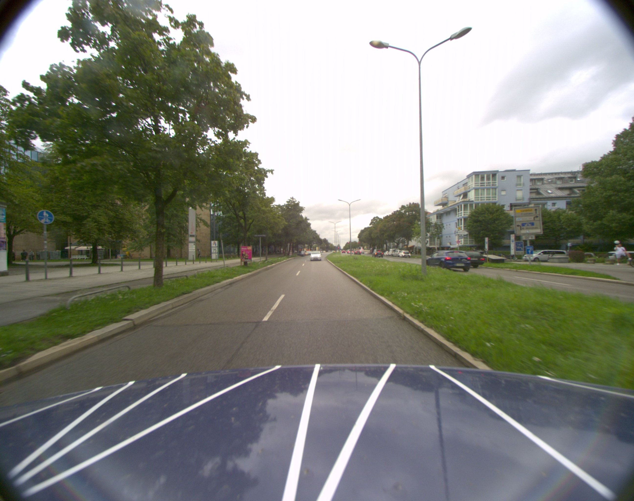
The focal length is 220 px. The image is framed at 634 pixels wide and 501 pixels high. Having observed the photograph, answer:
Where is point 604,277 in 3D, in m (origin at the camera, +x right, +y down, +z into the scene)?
(14.57, 1.25, 11.32)

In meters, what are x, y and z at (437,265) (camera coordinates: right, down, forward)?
(8.68, 0.94, 16.18)

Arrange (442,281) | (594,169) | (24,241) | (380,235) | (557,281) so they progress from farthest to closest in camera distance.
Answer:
(380,235), (24,241), (594,169), (557,281), (442,281)

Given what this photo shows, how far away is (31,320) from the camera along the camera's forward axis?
17.3ft

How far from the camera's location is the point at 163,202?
8.76 meters

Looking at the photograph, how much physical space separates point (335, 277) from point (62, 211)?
2431 centimetres

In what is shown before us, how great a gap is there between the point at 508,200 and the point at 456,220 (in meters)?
9.24

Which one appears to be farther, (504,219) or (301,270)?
(504,219)

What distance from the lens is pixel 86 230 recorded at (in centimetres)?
1942

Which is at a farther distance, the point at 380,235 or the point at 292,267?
the point at 380,235

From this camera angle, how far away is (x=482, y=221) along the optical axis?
4077cm

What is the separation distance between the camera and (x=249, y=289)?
9916 millimetres

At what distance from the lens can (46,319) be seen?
16.9ft

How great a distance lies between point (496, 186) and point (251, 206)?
4693 centimetres

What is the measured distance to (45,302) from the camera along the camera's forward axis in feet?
21.8

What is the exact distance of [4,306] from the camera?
242 inches

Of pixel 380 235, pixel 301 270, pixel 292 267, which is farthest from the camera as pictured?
pixel 380 235

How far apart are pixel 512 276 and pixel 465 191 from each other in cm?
3920

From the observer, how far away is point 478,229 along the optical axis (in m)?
39.8

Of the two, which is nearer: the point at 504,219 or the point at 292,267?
the point at 292,267

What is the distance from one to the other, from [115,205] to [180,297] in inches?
901

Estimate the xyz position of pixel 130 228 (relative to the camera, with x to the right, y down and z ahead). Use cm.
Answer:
(-1893, -246, 2248)

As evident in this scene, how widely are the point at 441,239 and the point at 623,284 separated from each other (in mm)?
43226
